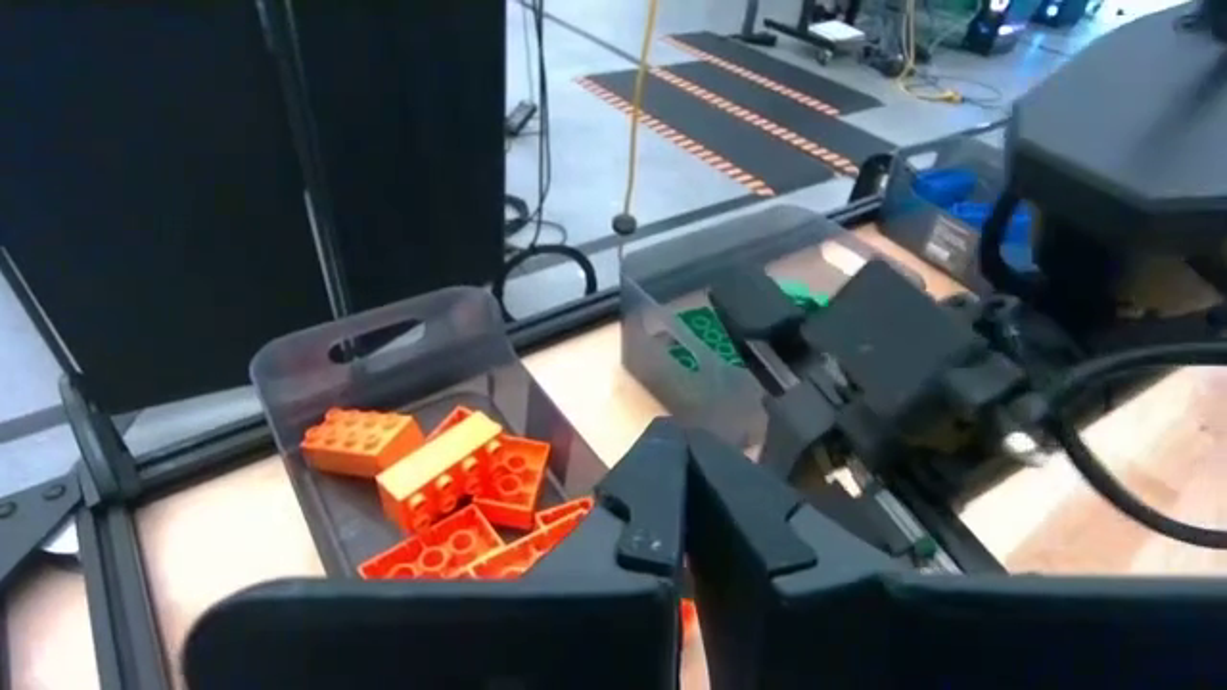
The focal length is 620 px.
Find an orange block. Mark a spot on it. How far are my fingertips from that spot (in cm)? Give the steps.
Where the fingertips would meet: pixel (676, 460), depth: about 11.0 cm
Orange block: pixel (355, 441), depth: about 33.6 cm
Ahead = object depth - fingertip depth = 33.6 - 11.0 = 22.6 cm
Right of the fingertips: about -15.3 cm
Down from the fingertips: about 3.0 cm
Straight-line distance = sqrt(ahead^2 + right^2 + down^2) = sqrt(22.6^2 + (-15.3)^2 + 3.0^2) = 27.5 cm
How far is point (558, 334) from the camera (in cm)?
46.8
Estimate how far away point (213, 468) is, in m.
0.353
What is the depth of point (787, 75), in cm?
358.8
